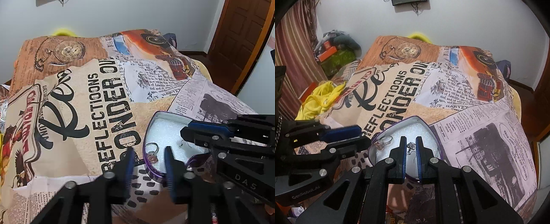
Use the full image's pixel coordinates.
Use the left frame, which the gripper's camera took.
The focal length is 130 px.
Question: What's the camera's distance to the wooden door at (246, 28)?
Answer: approximately 101 cm

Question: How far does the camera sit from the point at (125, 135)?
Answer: approximately 20 cm

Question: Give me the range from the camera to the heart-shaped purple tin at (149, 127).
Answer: approximately 18 cm

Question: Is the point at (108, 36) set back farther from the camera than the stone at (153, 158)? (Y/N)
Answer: Y

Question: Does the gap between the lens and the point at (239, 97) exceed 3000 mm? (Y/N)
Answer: N

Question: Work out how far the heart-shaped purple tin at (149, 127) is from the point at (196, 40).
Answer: approximately 207 cm

